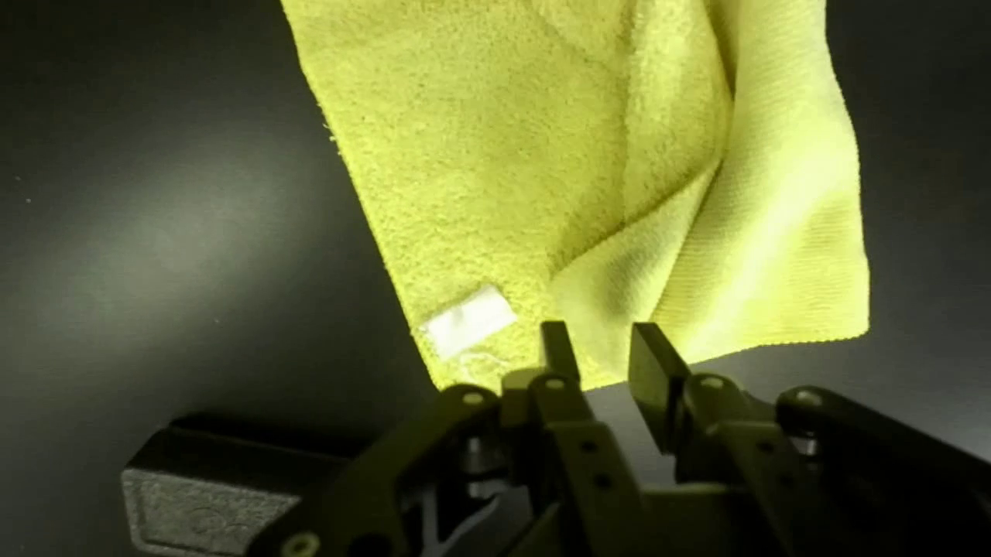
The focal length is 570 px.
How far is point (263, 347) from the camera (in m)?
0.262
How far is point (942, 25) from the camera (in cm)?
18.6
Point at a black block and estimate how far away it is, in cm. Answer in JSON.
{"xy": [209, 503], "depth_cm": 25.9}
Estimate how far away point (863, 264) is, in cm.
19.6
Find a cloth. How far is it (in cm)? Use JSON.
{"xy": [464, 178], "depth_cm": 20.6}
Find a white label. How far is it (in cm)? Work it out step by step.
Location: (469, 321)
Edge pixels: (433, 343), (506, 299)
Apparent size = √((506 - 433)² + (343 - 299)²) = 85 px
Actual size ≈ 3.4 cm
Depth = focal length × actual size / apparent size = 570 × 3.4 / 85 = 22.8 cm
